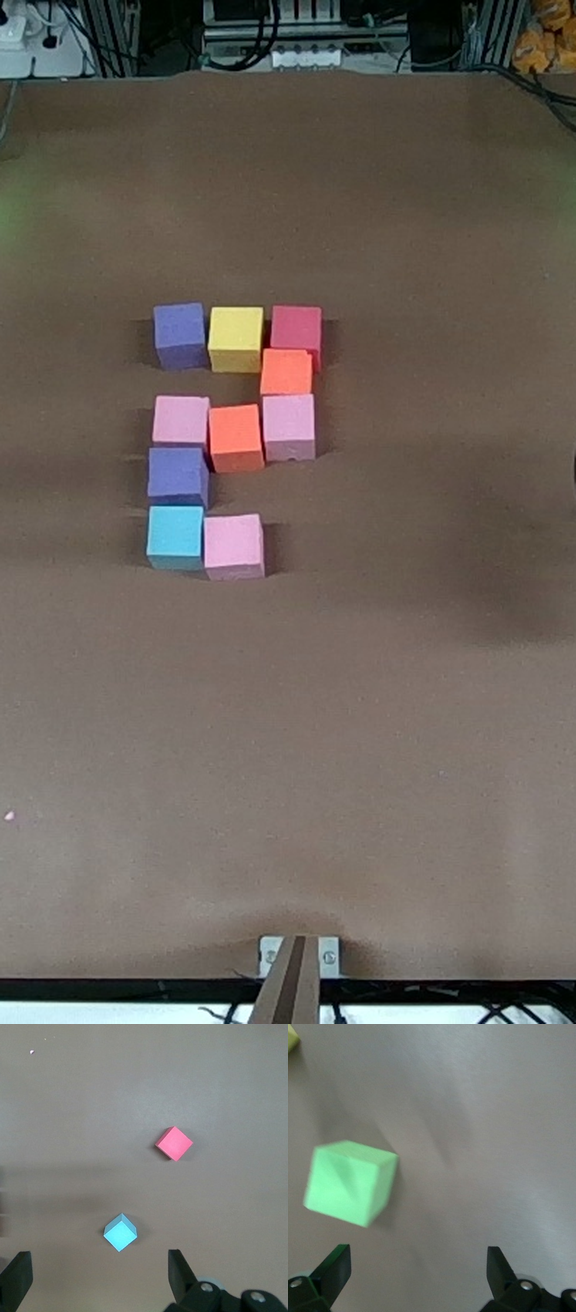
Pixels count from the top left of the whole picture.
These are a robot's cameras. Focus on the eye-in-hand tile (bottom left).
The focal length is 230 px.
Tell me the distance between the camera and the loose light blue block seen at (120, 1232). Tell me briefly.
Looks like 57.5 centimetres.

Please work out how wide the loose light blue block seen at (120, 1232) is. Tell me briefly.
Around 7.4 centimetres, I'd say.

